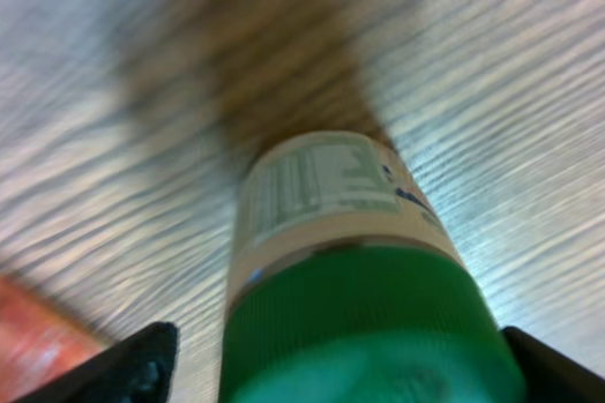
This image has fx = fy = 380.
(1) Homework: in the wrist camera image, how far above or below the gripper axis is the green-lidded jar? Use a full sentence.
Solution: In the wrist camera image, the vertical offset of the green-lidded jar from the gripper's pointing line is 2.4 centimeters up.
